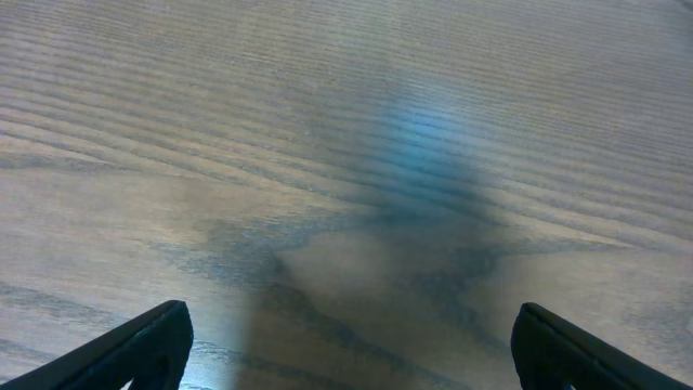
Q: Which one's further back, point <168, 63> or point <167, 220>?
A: point <168, 63>
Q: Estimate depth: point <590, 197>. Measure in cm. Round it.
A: 19
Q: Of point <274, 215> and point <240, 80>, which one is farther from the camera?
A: point <240, 80>
